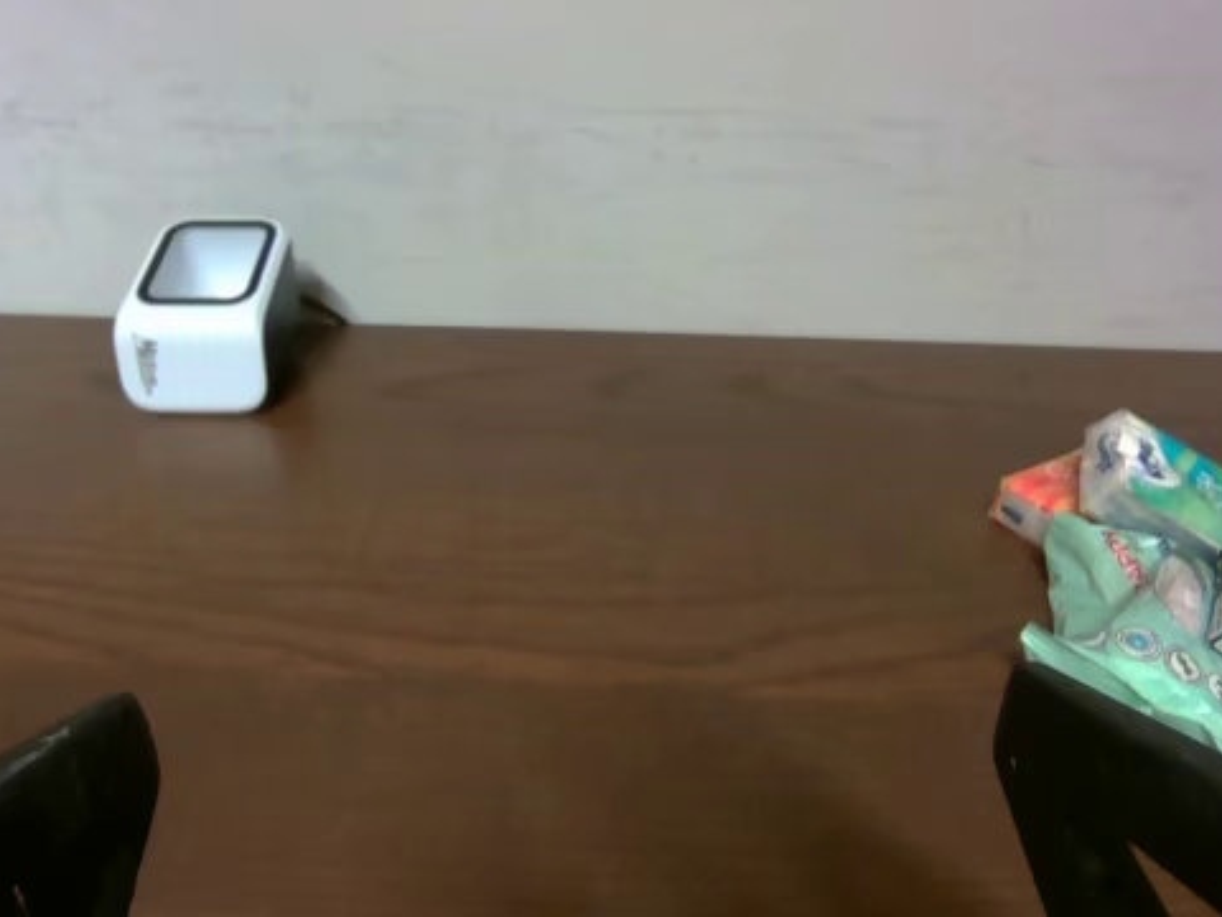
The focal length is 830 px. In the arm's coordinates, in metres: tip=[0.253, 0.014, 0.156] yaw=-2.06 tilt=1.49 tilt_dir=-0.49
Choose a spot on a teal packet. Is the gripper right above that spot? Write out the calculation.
Teal packet: at (1134, 589)
Going straight down, the gripper lands: below the picture
Error right in the picture ≈ 0.221 m
Error up in the picture ≈ 0.185 m
Picture right, in the arm's axes = (cos(yaw), sin(yaw)) = (cos(-2.06), sin(-2.06)) = (-0.470, -0.883)
Picture up, in the arm's axes = (-sin(yaw), cos(yaw)) = (0.883, -0.470)
Move = error right × picture right + error up × picture up = 0.221 × (-0.470, -0.883) + 0.185 × (0.883, -0.470) = (0.059, -0.282) m
Target = tip + move = (0.253, 0.014) + (0.059, -0.282) = (0.312, -0.268) m
Length of the move = √(0.059² + (-0.282)²) = 0.288 m
Lined up (within 0.02 m)? 0.288 ≥ 0.02, so no
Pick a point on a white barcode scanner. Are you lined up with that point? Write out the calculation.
White barcode scanner: at (204, 319)
Going straight down, the gripper lands: below the picture
Error right in the picture ≈ -0.202 m
Error up in the picture ≈ 0.380 m
Picture right, in the arm's axes = (cos(yaw), sin(yaw)) = (cos(-2.06), sin(-2.06)) = (-0.470, -0.883)
Picture up, in the arm's axes = (-sin(yaw), cos(yaw)) = (0.883, -0.470)
Move = error right × picture right + error up × picture up = -0.202 × (-0.470, -0.883) + 0.380 × (0.883, -0.470) = (0.430, 0.000) m
Target = tip + move = (0.253, 0.014) + (0.430, 0.000) = (0.683, 0.014) m
Length of the move = √(0.430² + 0.000²) = 0.430 m
Lined up (within 0.02 m)? 0.430 ≥ 0.02, so no
